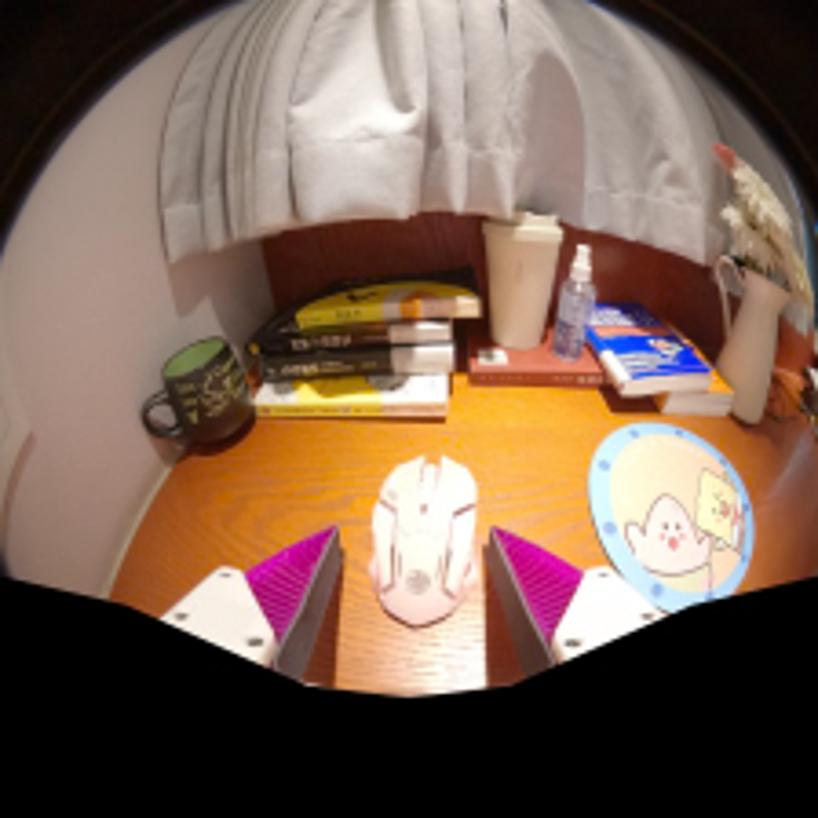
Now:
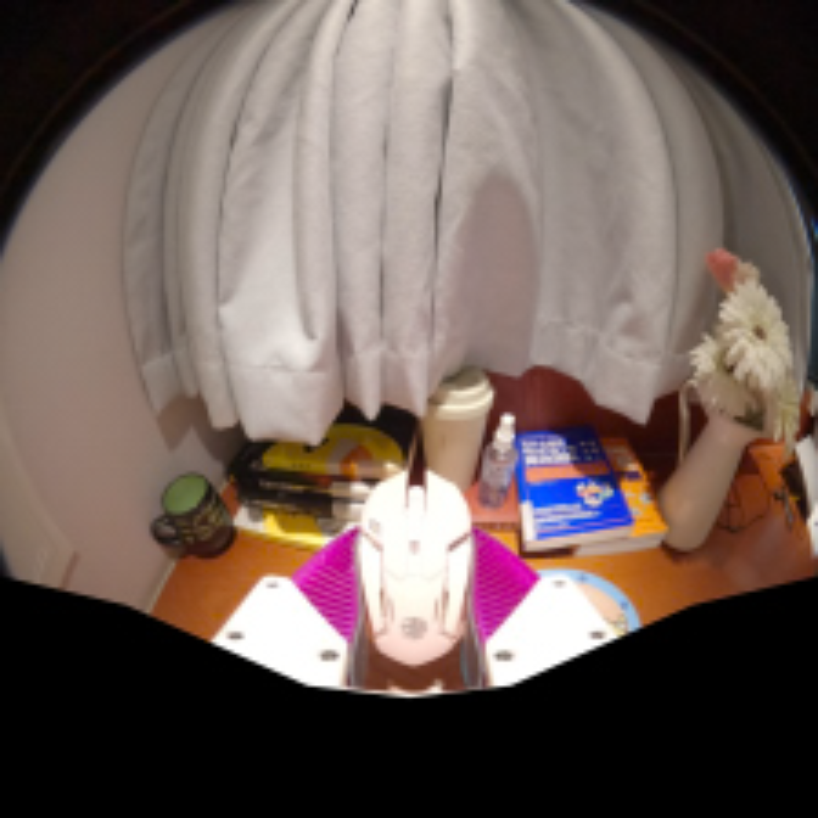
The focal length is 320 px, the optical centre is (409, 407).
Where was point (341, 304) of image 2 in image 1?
[431, 103]
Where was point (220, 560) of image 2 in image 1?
[232, 452]
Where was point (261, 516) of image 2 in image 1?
[291, 388]
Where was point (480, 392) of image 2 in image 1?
[552, 222]
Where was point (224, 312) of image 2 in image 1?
[296, 111]
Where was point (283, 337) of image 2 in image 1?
[370, 116]
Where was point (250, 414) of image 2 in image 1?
[319, 190]
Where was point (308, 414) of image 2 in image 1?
[399, 178]
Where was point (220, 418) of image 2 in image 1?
[272, 211]
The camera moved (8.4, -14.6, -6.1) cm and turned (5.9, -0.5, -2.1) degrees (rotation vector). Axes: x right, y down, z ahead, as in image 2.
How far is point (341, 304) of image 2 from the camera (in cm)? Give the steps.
Same point in image 1: (431, 103)
Lens distortion: too large to triangulate
Depth by eye ≈ 25.0 cm
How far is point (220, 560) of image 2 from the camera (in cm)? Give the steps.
Same point in image 1: (232, 452)
Lens distortion: too large to triangulate
Depth by eye ≈ 35.4 cm
